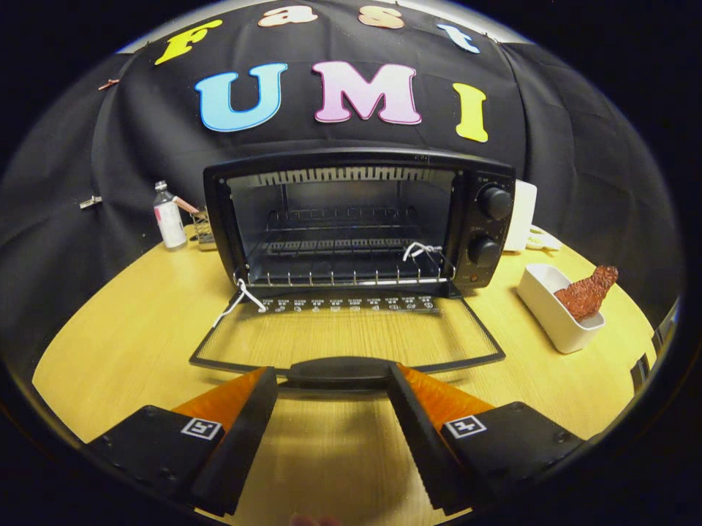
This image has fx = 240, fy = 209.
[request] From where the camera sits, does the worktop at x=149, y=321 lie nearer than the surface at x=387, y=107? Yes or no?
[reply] Yes
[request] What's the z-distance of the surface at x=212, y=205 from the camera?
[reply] 22.1 cm
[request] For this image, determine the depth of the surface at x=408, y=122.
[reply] 66.5 cm
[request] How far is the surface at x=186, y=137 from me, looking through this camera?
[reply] 53.9 cm
